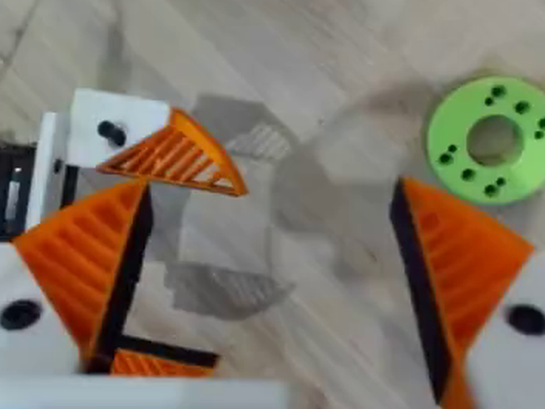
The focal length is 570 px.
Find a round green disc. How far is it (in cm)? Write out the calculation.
Position in the image: (499, 181)
Opposite edges: (495, 77), (495, 202)
Span in pixels = 202 − 77 = 125 px
Real span ≈ 8.6 cm
Depth = focal length × real span ÷ span in pixels = 570 × 8.6 ÷ 125 = 39.2 cm
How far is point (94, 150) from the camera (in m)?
0.285
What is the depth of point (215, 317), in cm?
47.6
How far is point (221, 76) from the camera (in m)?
0.446
